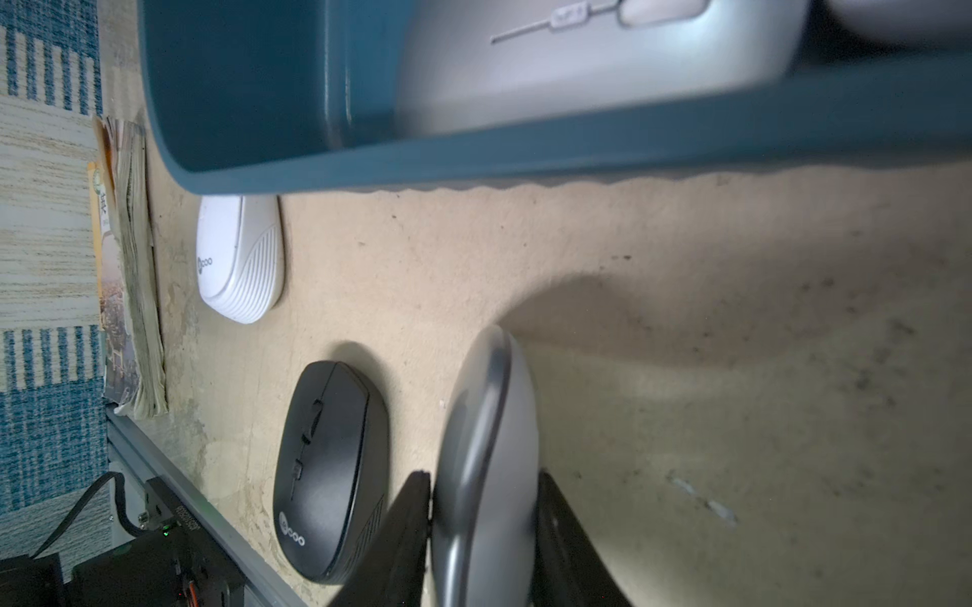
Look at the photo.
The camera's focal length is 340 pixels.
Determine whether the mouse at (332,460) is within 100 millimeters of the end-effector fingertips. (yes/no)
yes
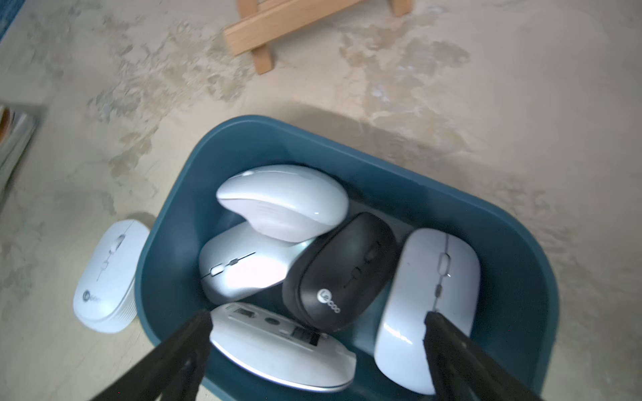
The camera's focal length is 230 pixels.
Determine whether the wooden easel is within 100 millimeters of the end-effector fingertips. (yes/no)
no
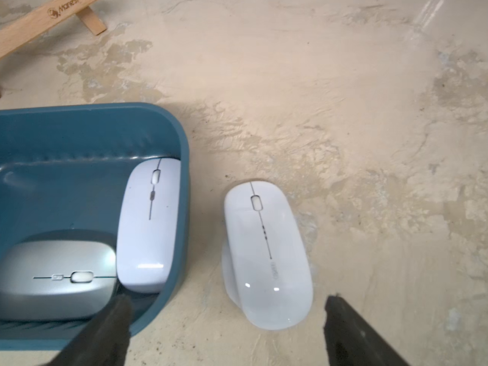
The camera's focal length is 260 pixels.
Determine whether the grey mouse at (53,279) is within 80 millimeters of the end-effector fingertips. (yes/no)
no
